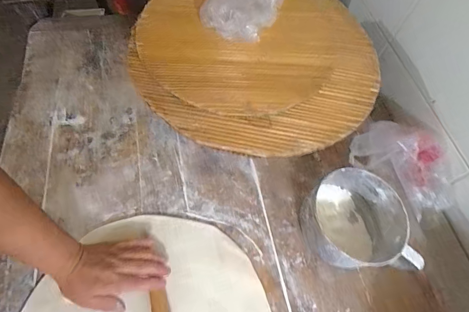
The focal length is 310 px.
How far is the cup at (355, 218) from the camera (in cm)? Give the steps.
Edge pixels: (300, 220), (410, 220)
Physical size: about 18.3 cm
Size in the image = 410 - 300 = 110 px
Distance = focal length * physical size / size in the image = 310 * 18.3 / 110 = 51.6 cm
